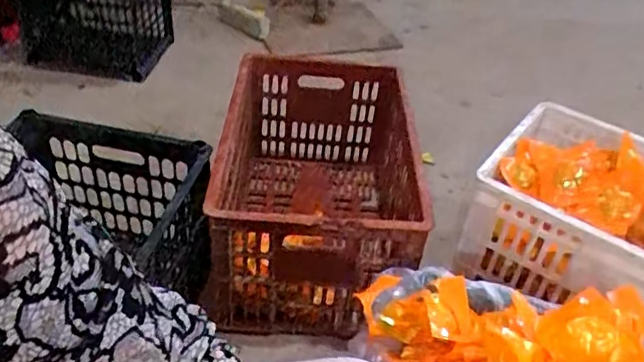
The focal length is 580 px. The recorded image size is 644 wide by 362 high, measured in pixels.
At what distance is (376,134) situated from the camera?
3.794 ft

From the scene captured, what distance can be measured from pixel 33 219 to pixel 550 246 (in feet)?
2.42

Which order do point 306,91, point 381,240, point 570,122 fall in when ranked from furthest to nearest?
point 306,91
point 570,122
point 381,240

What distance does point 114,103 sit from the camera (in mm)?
1620

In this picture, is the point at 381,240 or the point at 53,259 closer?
the point at 53,259

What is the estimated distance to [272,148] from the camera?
1192 mm

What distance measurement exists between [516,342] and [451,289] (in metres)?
0.12

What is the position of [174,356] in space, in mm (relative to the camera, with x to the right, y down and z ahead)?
(-81, 97, 320)

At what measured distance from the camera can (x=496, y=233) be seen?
0.86 meters

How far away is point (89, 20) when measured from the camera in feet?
4.50

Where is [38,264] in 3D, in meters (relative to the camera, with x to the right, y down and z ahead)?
(-0.125, 0.037, 0.257)

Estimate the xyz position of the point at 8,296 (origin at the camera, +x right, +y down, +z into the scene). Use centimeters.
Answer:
(-13.4, 5.0, 24.8)

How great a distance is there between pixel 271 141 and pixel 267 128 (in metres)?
0.03

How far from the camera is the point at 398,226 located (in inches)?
29.34

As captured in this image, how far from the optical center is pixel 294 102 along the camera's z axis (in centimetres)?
113.6

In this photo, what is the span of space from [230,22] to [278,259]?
1.02 m

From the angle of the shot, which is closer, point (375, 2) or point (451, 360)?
point (451, 360)

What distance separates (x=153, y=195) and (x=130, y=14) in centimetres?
62.7

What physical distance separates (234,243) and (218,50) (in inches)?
34.26

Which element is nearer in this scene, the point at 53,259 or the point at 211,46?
the point at 53,259

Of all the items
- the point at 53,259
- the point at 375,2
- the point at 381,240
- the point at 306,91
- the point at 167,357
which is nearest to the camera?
the point at 53,259

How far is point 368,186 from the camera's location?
1224mm

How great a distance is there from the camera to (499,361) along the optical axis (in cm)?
55.4
